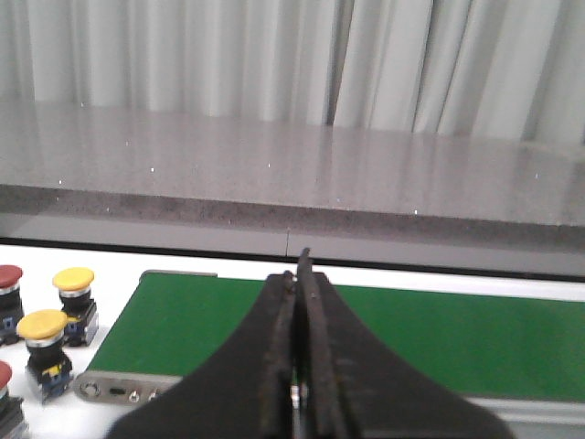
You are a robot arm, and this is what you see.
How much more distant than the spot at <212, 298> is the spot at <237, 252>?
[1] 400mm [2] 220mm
[2] 220mm
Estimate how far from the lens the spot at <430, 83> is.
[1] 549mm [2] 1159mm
[2] 1159mm
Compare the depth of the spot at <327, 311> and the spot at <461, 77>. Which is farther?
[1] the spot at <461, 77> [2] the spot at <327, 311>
[1] the spot at <461, 77>
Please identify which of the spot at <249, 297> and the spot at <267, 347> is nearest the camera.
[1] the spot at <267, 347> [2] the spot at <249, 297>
[1] the spot at <267, 347>
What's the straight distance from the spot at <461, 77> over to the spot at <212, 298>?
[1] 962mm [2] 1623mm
[1] 962mm
